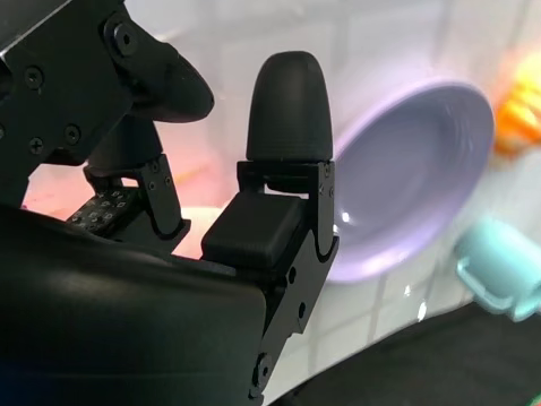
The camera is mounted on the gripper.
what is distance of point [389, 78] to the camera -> Point [389, 78] sits about 12.7 inches away.
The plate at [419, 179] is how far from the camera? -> 16.0 inches from the camera.
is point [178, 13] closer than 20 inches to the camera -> yes
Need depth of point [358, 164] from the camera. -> It's about 14.0 inches away.
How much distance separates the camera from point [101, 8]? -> The camera is 3.2 inches from point [101, 8].
